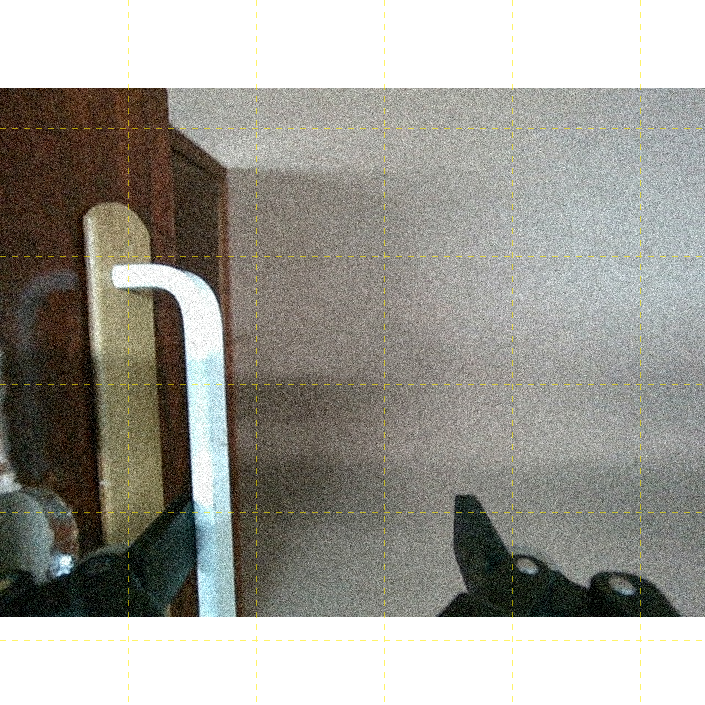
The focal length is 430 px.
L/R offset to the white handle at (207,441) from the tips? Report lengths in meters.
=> 0.035 m left, more or less.
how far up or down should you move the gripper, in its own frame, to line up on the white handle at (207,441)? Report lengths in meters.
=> Jog 0.040 m up.
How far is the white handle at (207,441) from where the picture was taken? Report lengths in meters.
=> 0.129 m from the camera.
